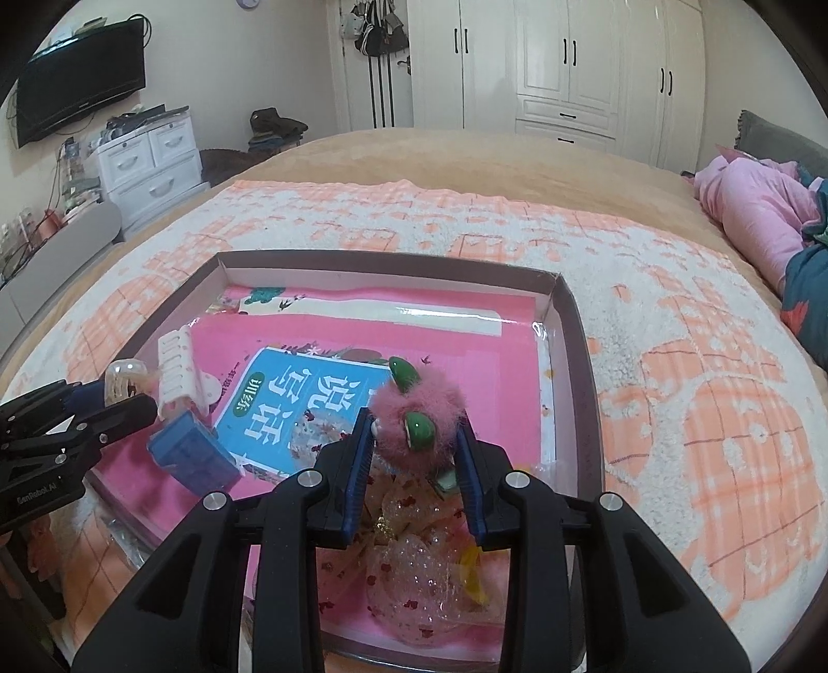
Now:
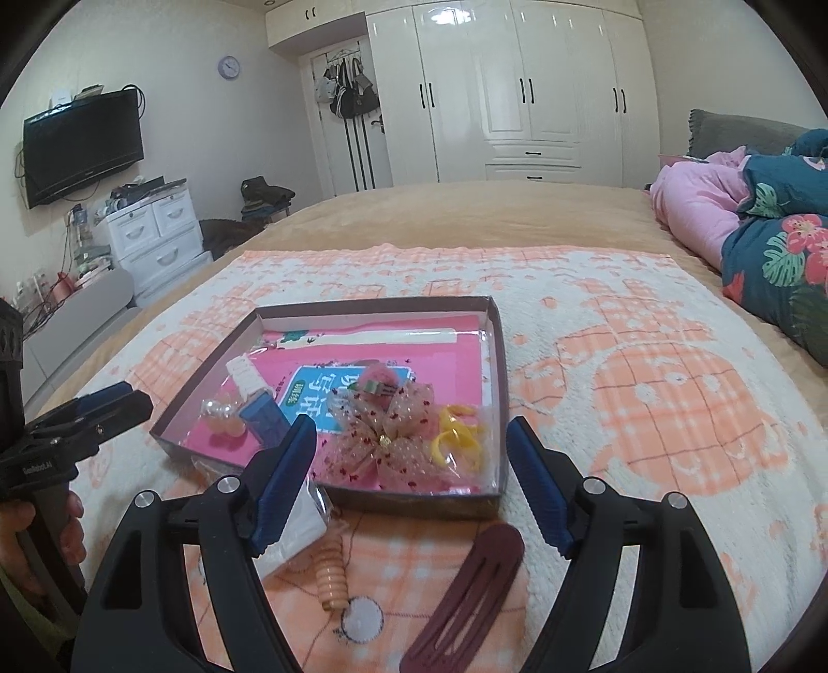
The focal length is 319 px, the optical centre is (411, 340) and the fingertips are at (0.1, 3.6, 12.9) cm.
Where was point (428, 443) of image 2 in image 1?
[457, 555]
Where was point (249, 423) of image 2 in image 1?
[161, 466]
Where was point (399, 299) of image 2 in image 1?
[417, 257]
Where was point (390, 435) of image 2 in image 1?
[394, 524]
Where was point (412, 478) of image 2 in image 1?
[426, 623]
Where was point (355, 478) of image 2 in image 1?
[329, 606]
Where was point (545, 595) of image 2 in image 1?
out of view
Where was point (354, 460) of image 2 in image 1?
[329, 573]
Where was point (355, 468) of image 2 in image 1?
[330, 588]
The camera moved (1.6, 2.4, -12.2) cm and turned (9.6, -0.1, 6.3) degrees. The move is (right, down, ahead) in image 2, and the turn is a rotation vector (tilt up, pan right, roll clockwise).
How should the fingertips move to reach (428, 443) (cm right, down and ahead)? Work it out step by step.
Same point in image 1: (457, 555)
Lens distortion: too large to triangulate
Estimated depth ≈ 20.5 cm
Right of the camera ≈ 1.1 cm
Down from the camera ≈ 6.9 cm
From the fingertips = (right, down, depth) - fingertips = (1.1, 6.9, 20.5) - (0.1, 3.6, 12.9) = (1.0, 3.3, 7.6) cm
Between the fingers? no
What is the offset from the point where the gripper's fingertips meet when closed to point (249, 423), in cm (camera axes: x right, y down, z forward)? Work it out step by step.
Same point in image 1: (161, 466)
Lens distortion: too large to triangulate
Estimated depth ≈ 21.5 cm
Right of the camera ≈ -12.4 cm
Down from the camera ≈ 6.3 cm
From the fingertips = (right, down, depth) - fingertips = (-12.4, 6.3, 21.5) - (0.1, 3.6, 12.9) = (-12.5, 2.7, 8.6) cm
Between the fingers? no
